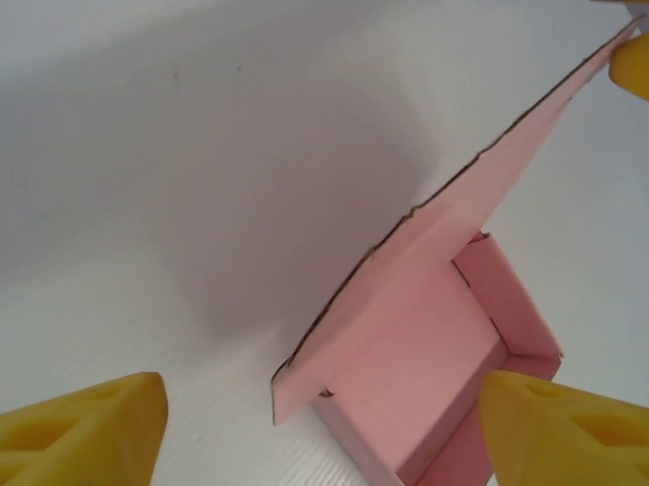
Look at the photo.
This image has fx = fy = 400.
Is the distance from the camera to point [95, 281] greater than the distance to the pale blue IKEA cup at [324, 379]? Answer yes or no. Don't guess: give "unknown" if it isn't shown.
unknown
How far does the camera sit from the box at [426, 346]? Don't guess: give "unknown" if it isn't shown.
0.271 meters
